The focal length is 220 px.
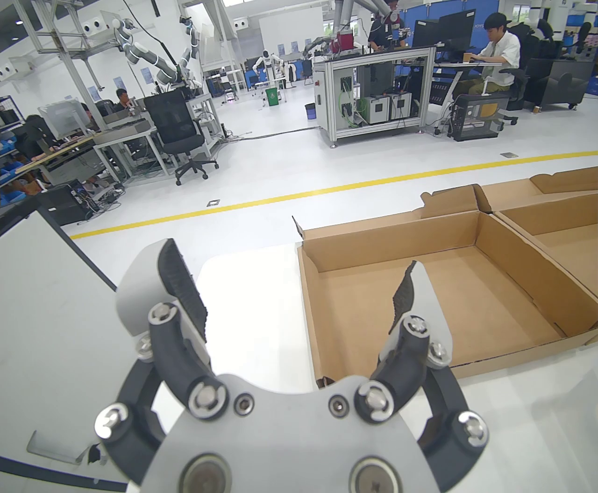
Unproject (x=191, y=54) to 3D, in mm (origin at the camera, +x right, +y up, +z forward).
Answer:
(-1626, 3170, 3436)

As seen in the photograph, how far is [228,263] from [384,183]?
188.0 cm

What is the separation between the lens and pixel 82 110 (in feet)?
9.964

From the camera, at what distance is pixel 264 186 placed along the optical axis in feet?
7.682

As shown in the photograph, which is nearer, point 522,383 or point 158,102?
point 522,383

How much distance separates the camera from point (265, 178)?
2.491 m

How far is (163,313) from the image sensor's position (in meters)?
0.082

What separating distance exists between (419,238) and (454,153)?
8.269 ft

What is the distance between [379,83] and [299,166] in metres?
1.626

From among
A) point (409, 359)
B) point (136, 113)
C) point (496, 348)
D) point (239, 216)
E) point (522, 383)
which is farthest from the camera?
point (136, 113)

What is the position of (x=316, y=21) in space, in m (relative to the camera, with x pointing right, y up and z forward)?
(0.533, 4.896, 4.494)

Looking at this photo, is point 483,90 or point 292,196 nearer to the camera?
point 292,196

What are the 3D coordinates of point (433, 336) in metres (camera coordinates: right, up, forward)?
(0.054, -0.033, 0.083)

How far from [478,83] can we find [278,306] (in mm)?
3565

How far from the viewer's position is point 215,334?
356 mm

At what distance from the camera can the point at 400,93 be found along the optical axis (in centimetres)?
262.6

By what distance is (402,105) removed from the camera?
2634 mm

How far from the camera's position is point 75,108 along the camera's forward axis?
9.621 feet

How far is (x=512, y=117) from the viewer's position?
2524mm

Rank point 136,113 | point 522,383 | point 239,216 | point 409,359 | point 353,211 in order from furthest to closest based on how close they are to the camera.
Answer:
point 136,113
point 239,216
point 353,211
point 522,383
point 409,359

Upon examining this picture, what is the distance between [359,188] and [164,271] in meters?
2.077

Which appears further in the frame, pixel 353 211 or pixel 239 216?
pixel 239 216

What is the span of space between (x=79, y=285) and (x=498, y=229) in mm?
789
